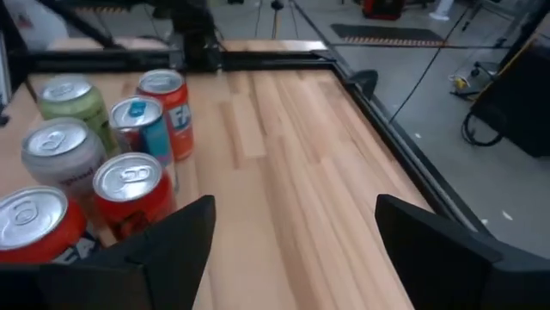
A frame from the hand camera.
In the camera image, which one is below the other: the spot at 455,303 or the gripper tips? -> the spot at 455,303
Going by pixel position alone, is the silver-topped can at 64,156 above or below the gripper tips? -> above
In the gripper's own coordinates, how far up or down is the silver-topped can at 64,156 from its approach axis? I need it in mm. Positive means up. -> -32
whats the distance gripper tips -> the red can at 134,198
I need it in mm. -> 168
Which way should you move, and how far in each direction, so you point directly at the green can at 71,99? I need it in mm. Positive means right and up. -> -235, +7
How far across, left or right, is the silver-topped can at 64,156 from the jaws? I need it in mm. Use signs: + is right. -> -200
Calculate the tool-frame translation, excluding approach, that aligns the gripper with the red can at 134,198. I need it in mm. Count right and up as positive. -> -122, -54
